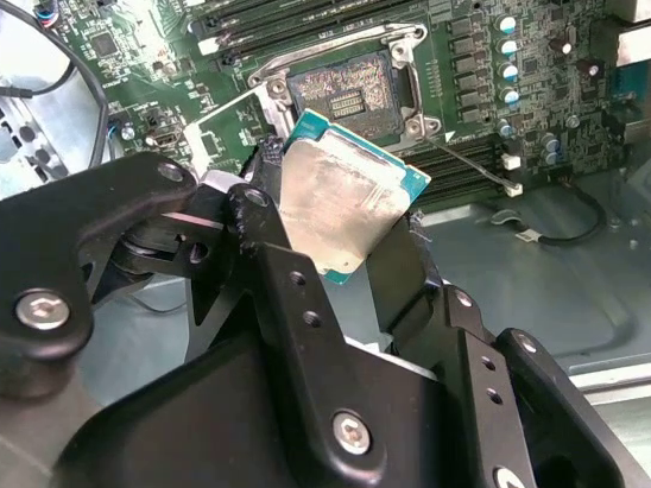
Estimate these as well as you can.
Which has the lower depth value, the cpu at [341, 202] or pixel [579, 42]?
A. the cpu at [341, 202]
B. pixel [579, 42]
A
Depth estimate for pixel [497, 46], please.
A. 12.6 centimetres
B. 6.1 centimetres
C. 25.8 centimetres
C
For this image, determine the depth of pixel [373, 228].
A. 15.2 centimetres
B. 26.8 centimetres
A
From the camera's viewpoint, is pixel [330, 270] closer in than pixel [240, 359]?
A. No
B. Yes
A
